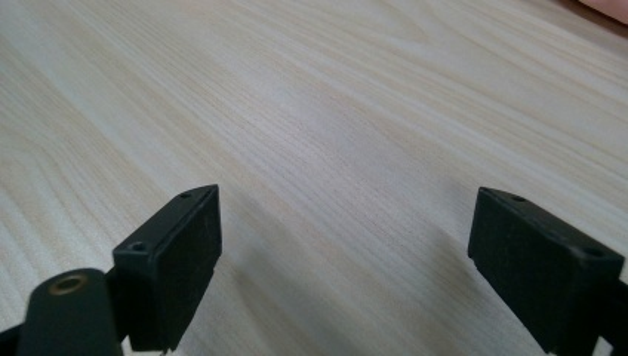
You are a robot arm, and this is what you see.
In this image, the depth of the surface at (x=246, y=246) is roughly 114 mm.
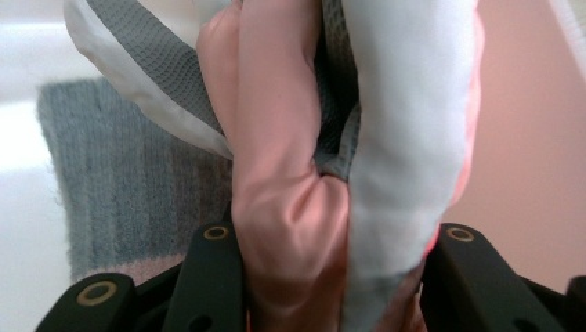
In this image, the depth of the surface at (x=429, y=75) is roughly 52 mm.
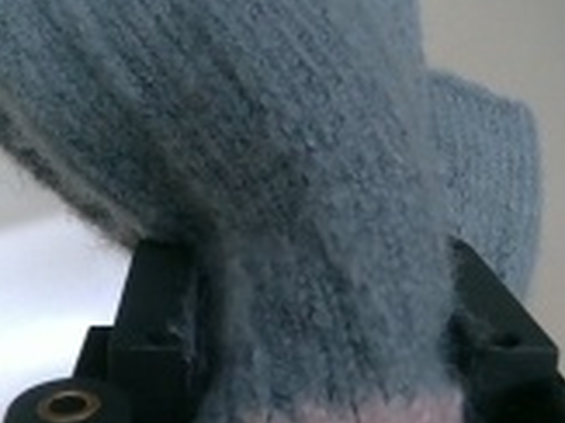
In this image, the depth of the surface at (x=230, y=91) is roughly 83 mm.
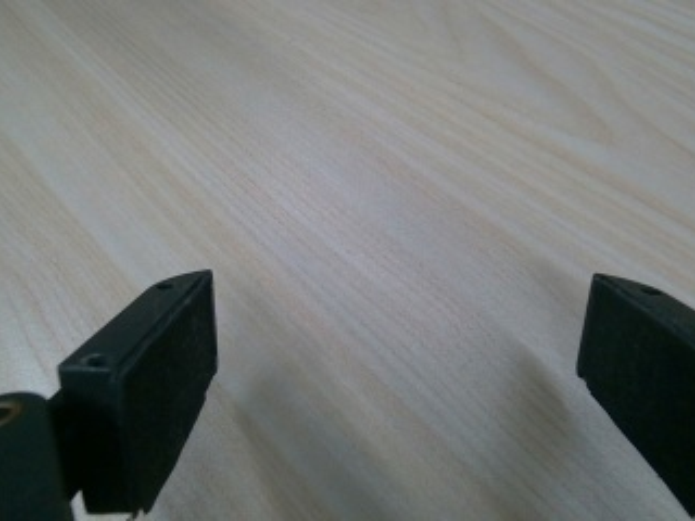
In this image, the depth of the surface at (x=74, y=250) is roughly 130 mm.
